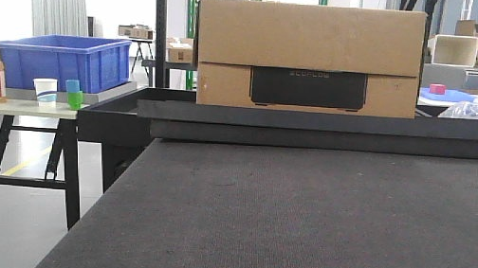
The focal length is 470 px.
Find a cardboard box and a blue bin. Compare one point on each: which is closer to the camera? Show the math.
Cardboard box: at (310, 57), depth ≈ 93.1 cm
Blue bin: at (56, 64), depth ≈ 143.2 cm
Depths: 93.1 < 143.2
Closer: cardboard box
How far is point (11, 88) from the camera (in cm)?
143.0
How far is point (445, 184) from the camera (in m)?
0.782
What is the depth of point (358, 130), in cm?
93.9
